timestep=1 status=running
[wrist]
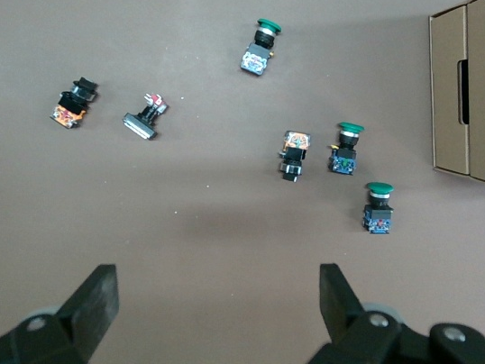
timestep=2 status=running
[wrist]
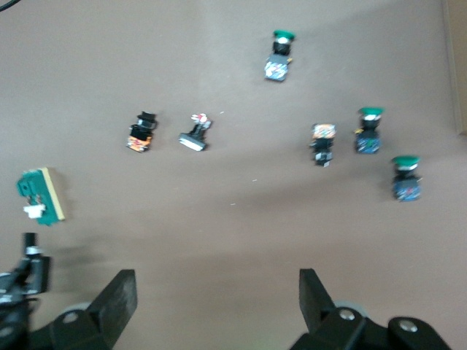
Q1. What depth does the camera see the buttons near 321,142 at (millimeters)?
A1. about 511 millimeters

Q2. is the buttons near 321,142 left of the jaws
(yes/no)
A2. no

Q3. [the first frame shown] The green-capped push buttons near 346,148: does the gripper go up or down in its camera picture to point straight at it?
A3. up

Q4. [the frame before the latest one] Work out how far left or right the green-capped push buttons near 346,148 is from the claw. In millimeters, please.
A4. right: 181 millimeters

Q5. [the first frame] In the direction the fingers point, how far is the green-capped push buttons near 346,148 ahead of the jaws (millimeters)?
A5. about 386 millimeters

